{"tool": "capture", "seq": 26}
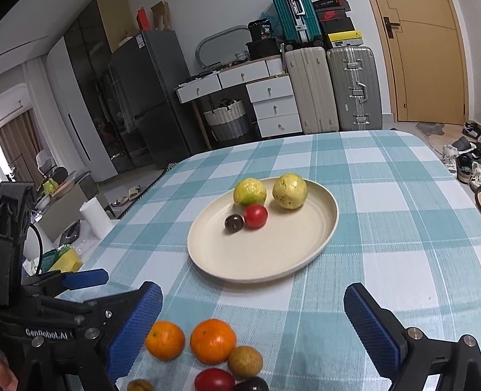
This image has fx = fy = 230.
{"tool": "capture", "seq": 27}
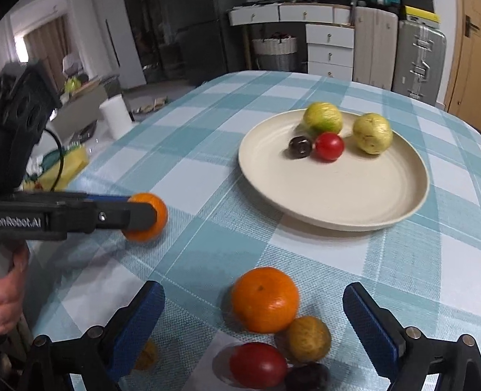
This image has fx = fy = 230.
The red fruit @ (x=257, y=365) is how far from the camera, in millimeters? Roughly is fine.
89
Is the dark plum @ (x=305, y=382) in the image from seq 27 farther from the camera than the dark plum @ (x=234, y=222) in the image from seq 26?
No
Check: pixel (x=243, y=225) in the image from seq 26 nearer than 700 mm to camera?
Yes
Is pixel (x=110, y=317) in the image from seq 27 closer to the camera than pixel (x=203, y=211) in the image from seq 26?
Yes
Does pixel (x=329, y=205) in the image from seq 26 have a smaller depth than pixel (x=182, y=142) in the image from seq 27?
Yes
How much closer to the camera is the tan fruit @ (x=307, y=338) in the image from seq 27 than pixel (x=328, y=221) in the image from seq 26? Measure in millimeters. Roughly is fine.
164
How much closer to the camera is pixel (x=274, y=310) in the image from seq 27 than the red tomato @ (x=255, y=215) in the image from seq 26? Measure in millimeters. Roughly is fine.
184
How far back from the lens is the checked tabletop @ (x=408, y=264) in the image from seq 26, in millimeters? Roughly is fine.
179
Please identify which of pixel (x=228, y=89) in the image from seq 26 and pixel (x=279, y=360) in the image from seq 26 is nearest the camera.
pixel (x=279, y=360) in the image from seq 26
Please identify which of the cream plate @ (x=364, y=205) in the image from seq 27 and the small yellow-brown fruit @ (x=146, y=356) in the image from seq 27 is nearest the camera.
small yellow-brown fruit
